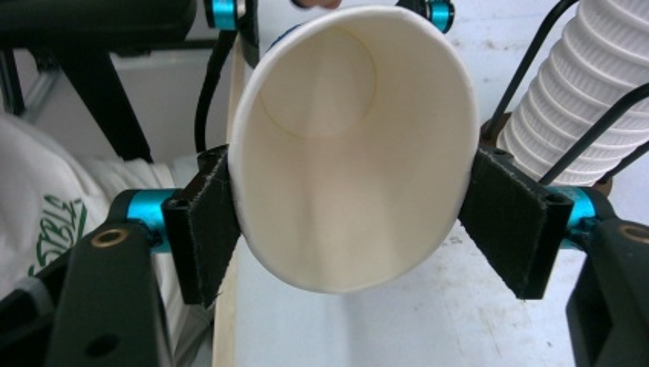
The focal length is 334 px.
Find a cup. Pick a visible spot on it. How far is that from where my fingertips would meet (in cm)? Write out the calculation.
Where the fingertips would meet: at (350, 202), depth ≈ 11.2 cm
Cup: at (348, 144), depth ≈ 16.4 cm
Forward = object depth − fingertip depth = 16.4 − 11.2 = 5.2 cm
Right of the fingertips ≈ 0.3 cm
Down from the fingertips ≈ -2.5 cm
Total distance = √(forward² + right² + down²) = √(5.2² + 0.3² + (-2.5)²) = 5.8 cm
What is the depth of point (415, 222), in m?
0.118
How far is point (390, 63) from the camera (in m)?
0.124
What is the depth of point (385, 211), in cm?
13.2
